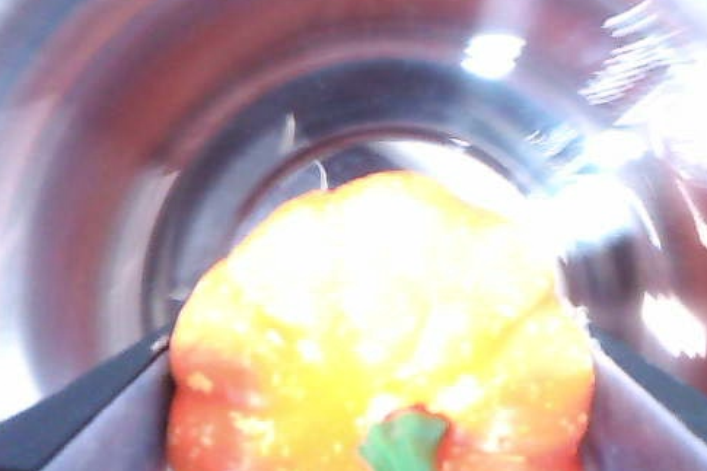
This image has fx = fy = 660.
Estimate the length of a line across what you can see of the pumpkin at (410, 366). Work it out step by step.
Actual span: about 7.0 cm
Edges: (171, 366), (591, 366)
Apparent span = 591 - 171 = 420 px
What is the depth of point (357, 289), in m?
0.100
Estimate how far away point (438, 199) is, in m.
0.111
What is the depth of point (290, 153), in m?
0.230
